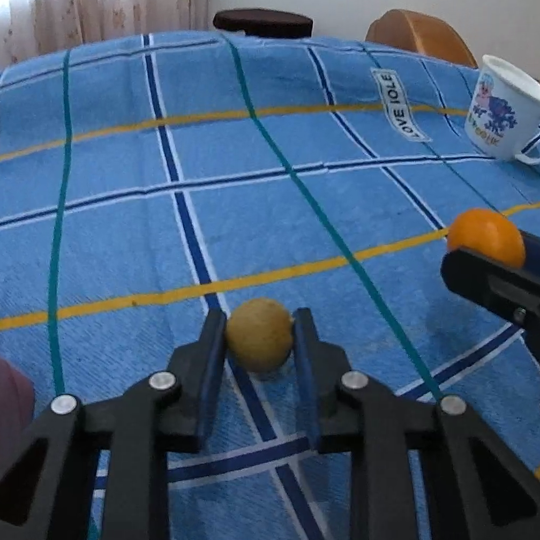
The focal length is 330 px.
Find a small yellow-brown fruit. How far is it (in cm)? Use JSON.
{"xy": [259, 340], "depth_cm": 10.4}
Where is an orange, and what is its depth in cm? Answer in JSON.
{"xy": [486, 237], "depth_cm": 10.3}
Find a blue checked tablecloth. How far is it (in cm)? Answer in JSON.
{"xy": [119, 234], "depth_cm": 17.0}
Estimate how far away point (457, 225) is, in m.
0.12
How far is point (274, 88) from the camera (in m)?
0.27
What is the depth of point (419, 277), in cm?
16.5
